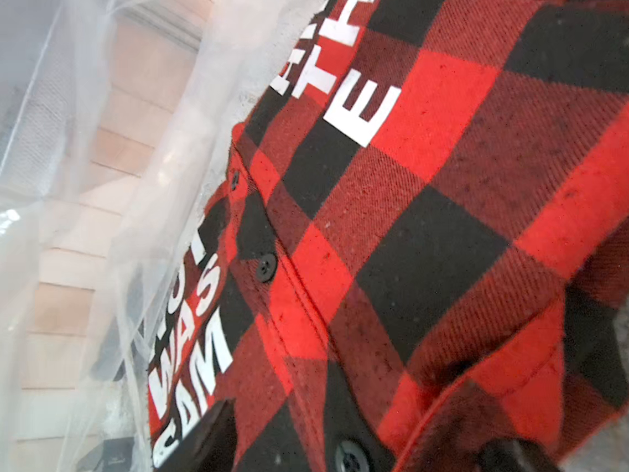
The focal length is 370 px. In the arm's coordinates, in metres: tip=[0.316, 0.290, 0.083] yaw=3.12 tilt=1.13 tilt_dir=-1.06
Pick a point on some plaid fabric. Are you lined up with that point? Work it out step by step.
Plaid fabric: at (481, 149)
Where the gripper would land if it went straight down: (374, 421)
Gap right in the picture ≈ 0.038 m
Gap up in the picture ≈ 0.064 m
Picture right, in the arm's axes = (cos(yaw), sin(yaw)) = (cos(3.12), sin(3.12)) = (-1.000, 0.022)
Picture up, in the arm's axes = (-sin(yaw), cos(yaw)) = (-0.022, -1.000)
Move = gap right × picture right + gap up × picture up = 0.038 × (-1.000, 0.022) + 0.064 × (-0.022, -1.000) = (-0.039, -0.063) m
Goal = tip + move = (0.316, 0.290) + (-0.039, -0.063) = (0.277, 0.227) m
Distance to move = √((-0.039)² + (-0.063)²) = 0.074 m
Lined up (within 0.02 m)? 0.074 ≥ 0.02, so no
